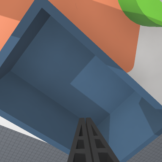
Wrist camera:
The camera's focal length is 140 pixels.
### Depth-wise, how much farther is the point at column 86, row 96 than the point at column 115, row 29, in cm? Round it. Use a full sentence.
The depth offset of the point at column 86, row 96 relative to the point at column 115, row 29 is 3 centimetres.

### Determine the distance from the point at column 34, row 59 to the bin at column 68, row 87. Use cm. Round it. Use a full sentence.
As the crow flies, the point at column 34, row 59 to the bin at column 68, row 87 is 7 centimetres.

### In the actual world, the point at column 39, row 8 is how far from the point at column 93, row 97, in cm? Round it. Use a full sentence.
In the real scene, the point at column 39, row 8 and the point at column 93, row 97 are separated by 17 centimetres, point to point.

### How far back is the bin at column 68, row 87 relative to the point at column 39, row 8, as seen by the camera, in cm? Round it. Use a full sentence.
From the viewpoint, the bin at column 68, row 87 is farther than the point at column 39, row 8 by approximately 12 centimetres.

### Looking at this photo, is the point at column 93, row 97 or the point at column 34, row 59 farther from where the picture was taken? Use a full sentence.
Of the pair the point at column 93, row 97 and the point at column 34, row 59, the one farther out is the point at column 93, row 97.

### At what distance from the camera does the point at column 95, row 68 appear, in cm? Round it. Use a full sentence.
The depth of the point at column 95, row 68 is 22 centimetres.

